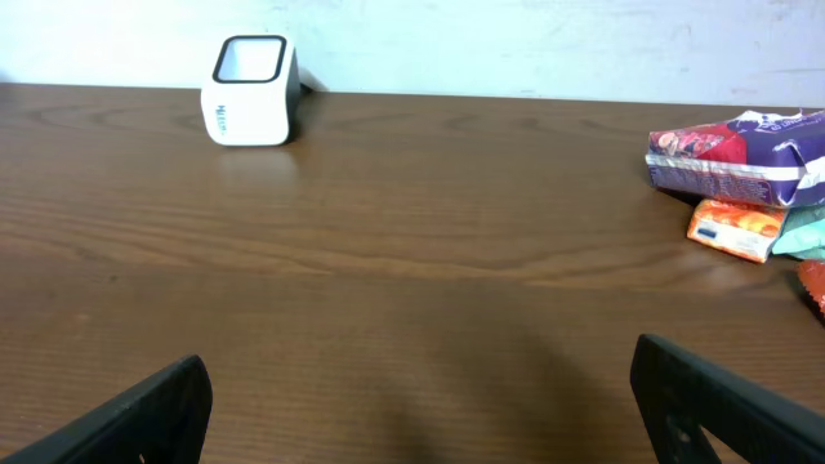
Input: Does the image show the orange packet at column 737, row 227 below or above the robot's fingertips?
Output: Above.
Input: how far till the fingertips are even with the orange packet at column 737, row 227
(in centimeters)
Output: 21.5 cm forward.
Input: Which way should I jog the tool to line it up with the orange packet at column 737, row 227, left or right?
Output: right
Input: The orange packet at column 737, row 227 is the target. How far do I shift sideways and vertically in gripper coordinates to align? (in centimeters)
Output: 24.7 cm right, 5.7 cm down.
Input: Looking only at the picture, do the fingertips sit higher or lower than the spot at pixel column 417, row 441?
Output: Higher.
